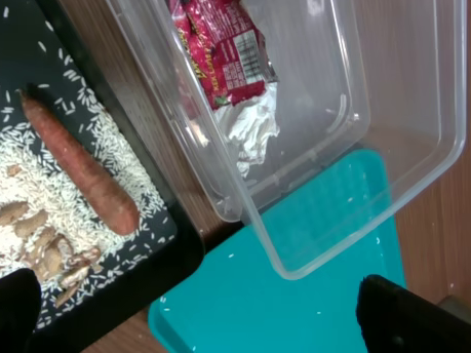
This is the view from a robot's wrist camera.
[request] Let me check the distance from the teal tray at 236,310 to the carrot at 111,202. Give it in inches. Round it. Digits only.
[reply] 8
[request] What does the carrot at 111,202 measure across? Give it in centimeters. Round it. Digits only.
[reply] 2
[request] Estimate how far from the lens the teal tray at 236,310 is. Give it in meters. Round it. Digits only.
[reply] 0.38
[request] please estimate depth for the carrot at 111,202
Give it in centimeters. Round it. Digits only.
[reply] 25
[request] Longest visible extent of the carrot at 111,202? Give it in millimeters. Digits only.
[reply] 119
